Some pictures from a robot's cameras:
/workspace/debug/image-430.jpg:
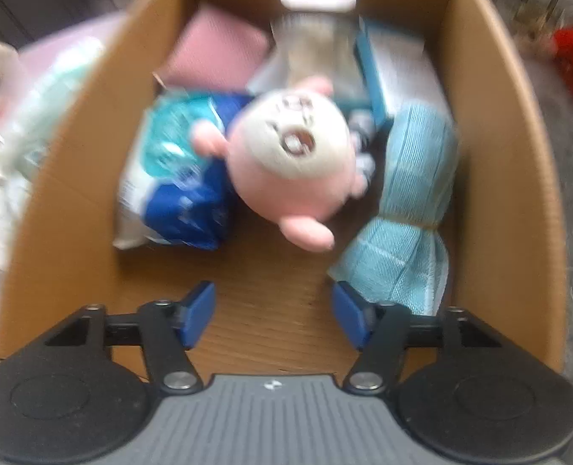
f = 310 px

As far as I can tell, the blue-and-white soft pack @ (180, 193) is 9.2 in from the camera.
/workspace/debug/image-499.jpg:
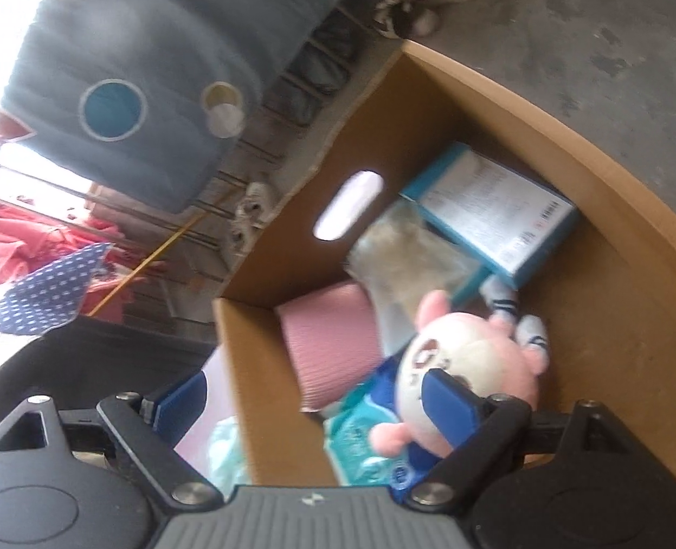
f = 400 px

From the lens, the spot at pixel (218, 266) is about 61.5 in away.
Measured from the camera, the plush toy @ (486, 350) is 8.7 in away.
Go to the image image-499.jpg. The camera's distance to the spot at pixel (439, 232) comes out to 12.8 in.
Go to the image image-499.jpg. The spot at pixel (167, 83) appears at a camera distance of 41.8 in.
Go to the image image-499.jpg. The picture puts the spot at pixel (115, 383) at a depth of 34.1 in.
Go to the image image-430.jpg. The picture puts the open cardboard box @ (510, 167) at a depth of 6.3 in.
